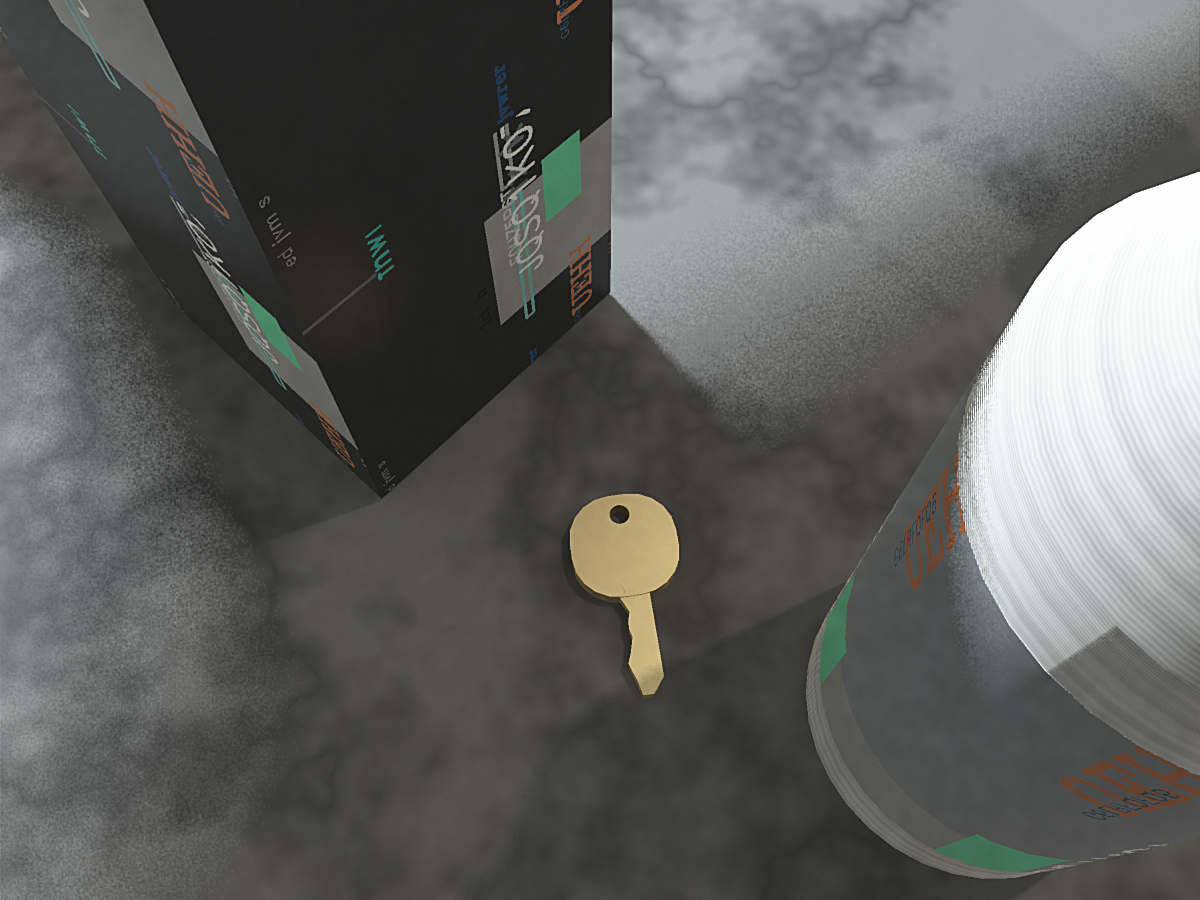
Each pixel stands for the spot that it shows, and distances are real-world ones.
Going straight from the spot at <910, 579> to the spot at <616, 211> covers 0.142 m.
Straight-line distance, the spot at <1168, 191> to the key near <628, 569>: 0.129 m.
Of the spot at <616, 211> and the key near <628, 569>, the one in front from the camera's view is the key near <628, 569>.
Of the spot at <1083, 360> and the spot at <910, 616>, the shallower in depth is the spot at <1083, 360>.
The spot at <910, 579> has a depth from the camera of 0.134 m.
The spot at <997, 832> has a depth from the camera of 0.153 m.
